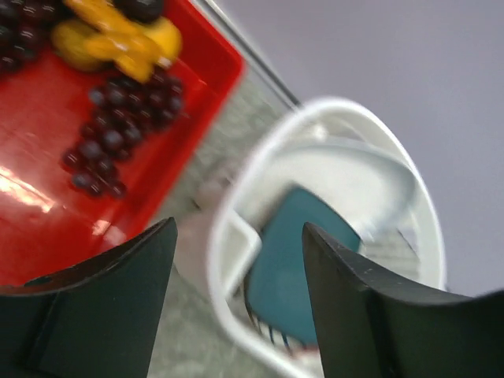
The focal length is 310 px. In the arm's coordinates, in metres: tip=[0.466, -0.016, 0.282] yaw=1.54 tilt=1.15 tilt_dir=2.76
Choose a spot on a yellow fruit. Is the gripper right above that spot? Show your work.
Yellow fruit: at (118, 43)
Going straight down, the gripper lands at: (110, 231)
Offset right in the picture ≈ -0.029 m (measured in the arm's xy plane; from this camera angle, the point appears right of the landing spot)
Offset up in the picture ≈ 0.169 m
Picture right, in the arm's axes = (cos(yaw), sin(yaw)) = (cos(1.54), sin(1.54)) = (0.031, 1.000)
Picture up, in the arm's axes = (-sin(yaw), cos(yaw)) = (-1.000, 0.031)
Move = offset right × picture right + offset up × picture up = -0.029 × (0.031, 1.000) + 0.169 × (-1.000, 0.031) = (-0.170, -0.024) m
Target = tip + move = (0.466, -0.016) + (-0.170, -0.024) = (0.296, -0.040) m
Distance to move = √((-0.170)² + (-0.024)²) = 0.172 m
Lined up (within 0.02 m)? 0.172 ≥ 0.02, so no
